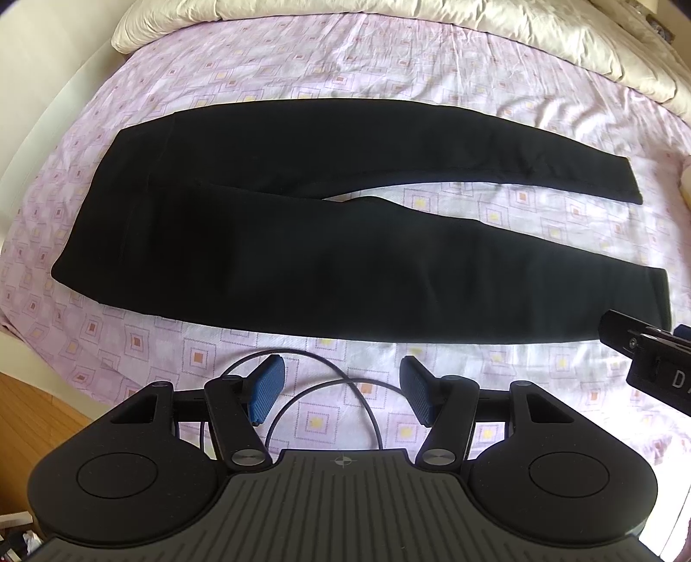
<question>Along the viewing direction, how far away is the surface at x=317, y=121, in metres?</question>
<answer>0.353 metres.</answer>
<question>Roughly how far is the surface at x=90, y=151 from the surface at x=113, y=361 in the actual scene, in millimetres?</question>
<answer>~404 millimetres</answer>
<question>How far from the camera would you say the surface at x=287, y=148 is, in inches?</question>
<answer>I'd estimate 13.6 inches.</answer>
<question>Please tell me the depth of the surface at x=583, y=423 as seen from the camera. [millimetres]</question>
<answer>About 61 millimetres from the camera.</answer>
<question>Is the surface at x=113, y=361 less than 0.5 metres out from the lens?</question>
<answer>Yes</answer>
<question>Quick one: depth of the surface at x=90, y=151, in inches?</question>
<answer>16.0 inches or so.</answer>
